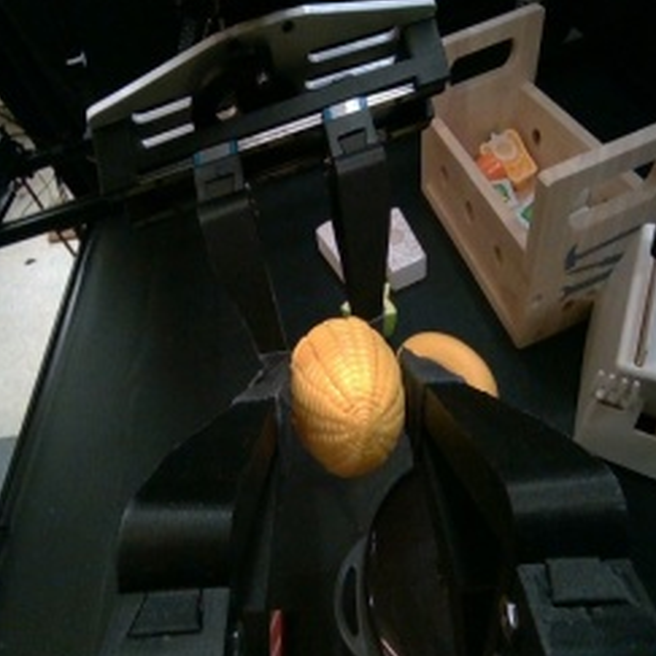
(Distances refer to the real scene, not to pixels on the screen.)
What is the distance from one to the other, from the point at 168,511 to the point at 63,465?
42.8 centimetres

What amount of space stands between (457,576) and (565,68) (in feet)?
2.270

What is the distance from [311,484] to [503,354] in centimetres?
19.8

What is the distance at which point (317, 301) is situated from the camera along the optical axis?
0.475 meters

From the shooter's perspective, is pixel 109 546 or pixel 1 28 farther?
pixel 1 28

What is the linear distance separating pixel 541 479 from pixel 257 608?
0.221 ft

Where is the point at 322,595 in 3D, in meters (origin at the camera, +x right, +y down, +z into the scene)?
(-0.004, 0.150, 0.317)

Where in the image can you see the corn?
(354, 392)

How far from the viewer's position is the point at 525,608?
70mm

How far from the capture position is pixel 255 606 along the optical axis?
3.96 inches

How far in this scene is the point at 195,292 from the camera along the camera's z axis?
0.528 meters

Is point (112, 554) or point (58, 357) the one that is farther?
point (58, 357)

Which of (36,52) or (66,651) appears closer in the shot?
(66,651)

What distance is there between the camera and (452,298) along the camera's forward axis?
445 millimetres

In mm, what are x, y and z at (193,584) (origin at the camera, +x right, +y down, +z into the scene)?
(-23, 32, 70)

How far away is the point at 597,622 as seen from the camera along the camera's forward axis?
0.218 feet

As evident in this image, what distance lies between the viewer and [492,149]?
0.474 meters

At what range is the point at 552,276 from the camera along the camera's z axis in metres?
0.345
